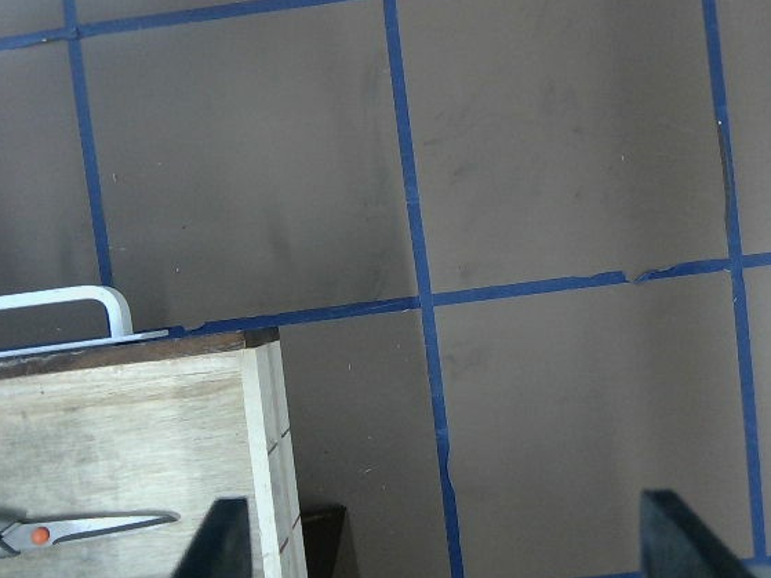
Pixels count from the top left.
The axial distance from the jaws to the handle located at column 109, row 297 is 19 cm.
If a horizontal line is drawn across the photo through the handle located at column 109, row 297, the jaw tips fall below it.
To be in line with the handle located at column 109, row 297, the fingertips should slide 17 cm left.
